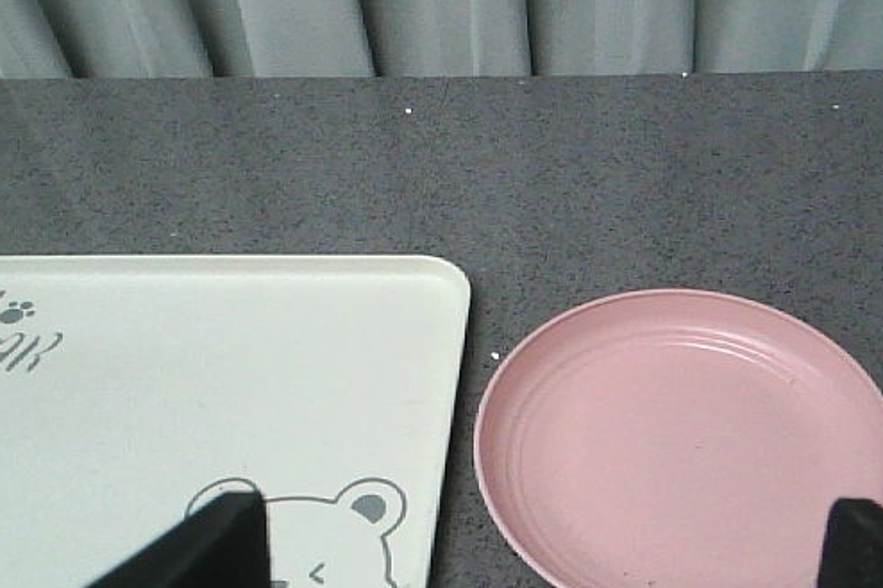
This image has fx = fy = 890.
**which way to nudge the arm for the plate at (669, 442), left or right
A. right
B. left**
A

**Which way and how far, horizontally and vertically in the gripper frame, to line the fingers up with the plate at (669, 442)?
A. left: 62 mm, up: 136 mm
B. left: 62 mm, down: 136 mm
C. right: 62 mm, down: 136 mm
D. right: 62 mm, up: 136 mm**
C

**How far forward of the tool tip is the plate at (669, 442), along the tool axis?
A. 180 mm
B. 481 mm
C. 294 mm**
C

